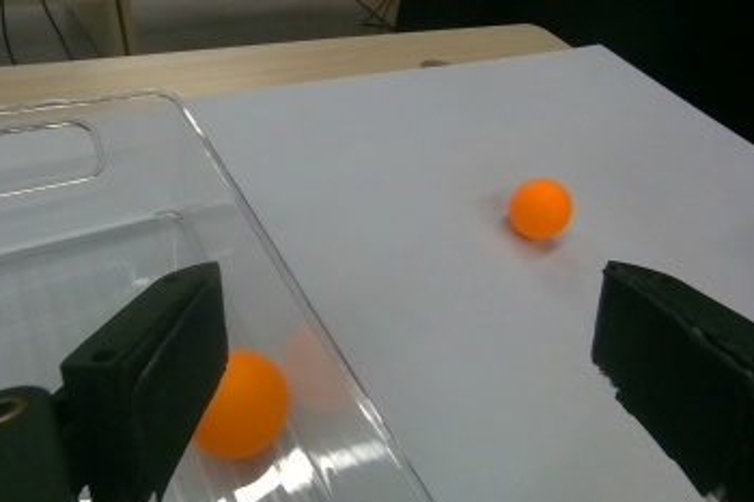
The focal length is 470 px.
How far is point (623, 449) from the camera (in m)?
0.232
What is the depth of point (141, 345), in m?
0.069
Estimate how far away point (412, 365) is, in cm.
23.7
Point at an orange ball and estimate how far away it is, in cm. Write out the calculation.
Position in the image: (244, 414)
Opposite edges: (226, 458), (269, 359)
Apparent size = sqrt((269 - 226)**2 + (458 - 359)**2) = 108 px
Physical size ~ 3.9 cm
Depth = focal length * physical size / apparent size = 470 * 3.9 / 108 = 17.0 cm
